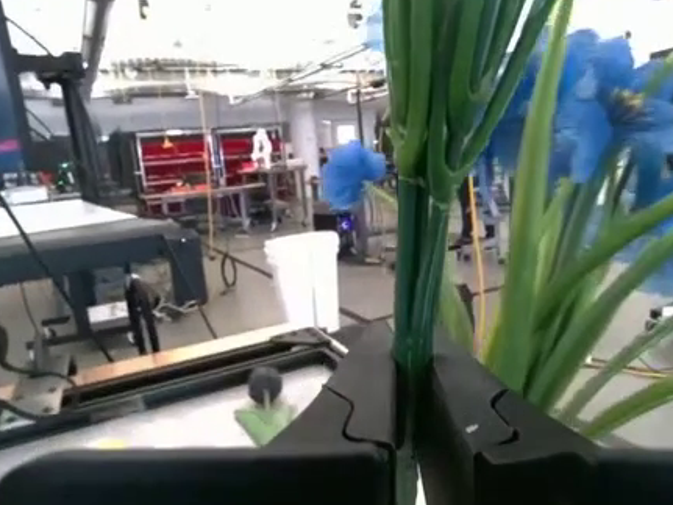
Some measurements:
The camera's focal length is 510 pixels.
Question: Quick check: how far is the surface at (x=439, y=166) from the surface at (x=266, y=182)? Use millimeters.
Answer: The real-world distance between the surface at (x=439, y=166) and the surface at (x=266, y=182) is approximately 4800 millimeters.

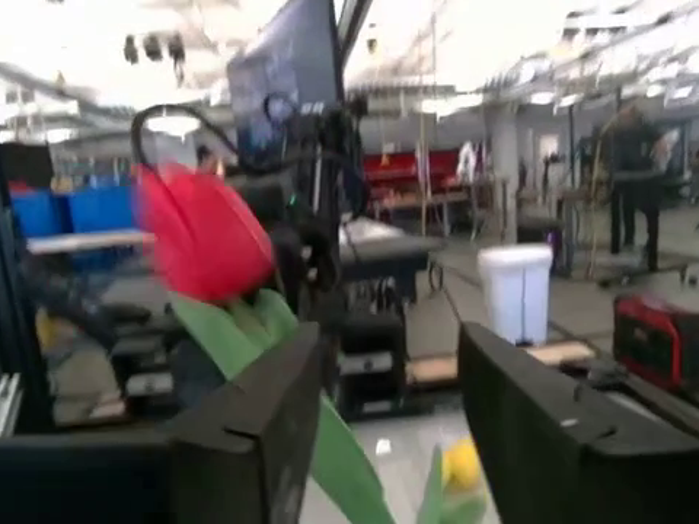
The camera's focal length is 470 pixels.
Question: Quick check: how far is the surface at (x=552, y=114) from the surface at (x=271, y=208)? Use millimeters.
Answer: The real-world distance between the surface at (x=552, y=114) and the surface at (x=271, y=208) is approximately 4893 millimeters.

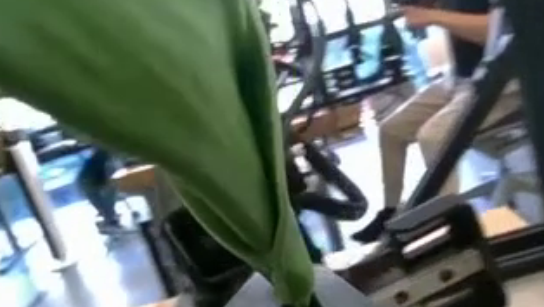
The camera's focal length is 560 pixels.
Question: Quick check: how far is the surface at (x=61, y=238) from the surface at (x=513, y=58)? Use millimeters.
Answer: The real-world distance between the surface at (x=61, y=238) and the surface at (x=513, y=58) is approximately 3686 millimeters.

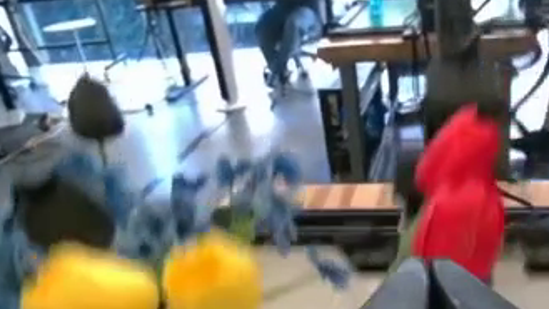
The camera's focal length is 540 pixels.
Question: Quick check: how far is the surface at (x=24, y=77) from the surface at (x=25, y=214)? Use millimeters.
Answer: The real-world distance between the surface at (x=24, y=77) and the surface at (x=25, y=214) is approximately 4736 millimeters.

